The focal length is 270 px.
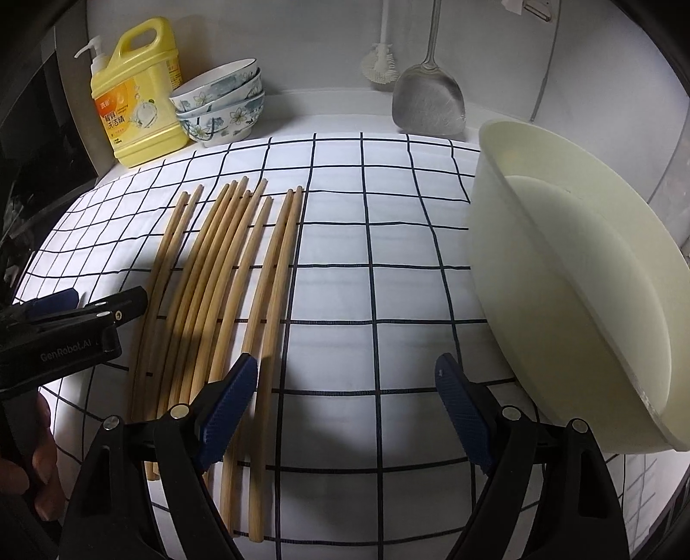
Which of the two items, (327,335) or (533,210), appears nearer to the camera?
(327,335)

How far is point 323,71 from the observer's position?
272 mm

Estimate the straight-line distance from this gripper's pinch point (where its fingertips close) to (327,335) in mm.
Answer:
21

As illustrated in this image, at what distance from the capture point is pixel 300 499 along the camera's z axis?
9.3 cm

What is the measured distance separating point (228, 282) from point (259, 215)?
0.061 metres

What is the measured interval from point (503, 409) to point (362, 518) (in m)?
0.080

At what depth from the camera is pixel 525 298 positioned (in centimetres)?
9.3

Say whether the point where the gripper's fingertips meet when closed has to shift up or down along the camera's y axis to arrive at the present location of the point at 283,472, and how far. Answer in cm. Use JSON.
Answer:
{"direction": "down", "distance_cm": 4.6}

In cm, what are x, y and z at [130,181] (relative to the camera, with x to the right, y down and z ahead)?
(-27.1, -14.2, 22.8)

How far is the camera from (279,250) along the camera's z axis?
171 millimetres

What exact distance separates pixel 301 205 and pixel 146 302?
0.134 metres

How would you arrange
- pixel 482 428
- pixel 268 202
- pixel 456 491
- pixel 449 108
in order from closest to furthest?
pixel 482 428
pixel 456 491
pixel 268 202
pixel 449 108

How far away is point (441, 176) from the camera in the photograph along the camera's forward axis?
222 mm

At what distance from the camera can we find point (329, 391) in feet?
0.405

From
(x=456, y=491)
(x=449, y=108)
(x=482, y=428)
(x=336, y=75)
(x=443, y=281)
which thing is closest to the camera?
(x=482, y=428)

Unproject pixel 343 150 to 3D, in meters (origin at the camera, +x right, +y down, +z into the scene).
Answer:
(-0.003, -0.138, 0.230)

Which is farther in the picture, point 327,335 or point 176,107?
point 176,107

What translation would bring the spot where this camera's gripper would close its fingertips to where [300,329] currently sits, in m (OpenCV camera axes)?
(-0.026, -0.017, 0.012)

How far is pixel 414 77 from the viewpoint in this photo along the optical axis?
0.734ft

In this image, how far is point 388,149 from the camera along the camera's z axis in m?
0.231

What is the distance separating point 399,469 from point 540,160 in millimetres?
288

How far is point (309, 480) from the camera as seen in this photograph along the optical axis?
99 millimetres

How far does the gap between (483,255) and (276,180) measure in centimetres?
18.2

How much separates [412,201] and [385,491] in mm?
200

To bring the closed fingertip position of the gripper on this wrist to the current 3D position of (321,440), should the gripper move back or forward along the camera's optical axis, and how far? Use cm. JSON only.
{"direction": "back", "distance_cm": 1.9}

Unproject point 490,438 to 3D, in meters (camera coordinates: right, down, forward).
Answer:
(0.042, 0.043, 0.061)

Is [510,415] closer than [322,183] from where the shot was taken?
Yes
